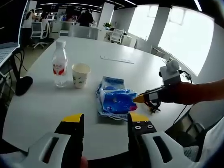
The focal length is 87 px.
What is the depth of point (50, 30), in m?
3.795
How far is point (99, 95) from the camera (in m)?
0.312
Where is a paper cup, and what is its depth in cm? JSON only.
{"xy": [80, 74], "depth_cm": 28.7}
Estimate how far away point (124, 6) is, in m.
4.384
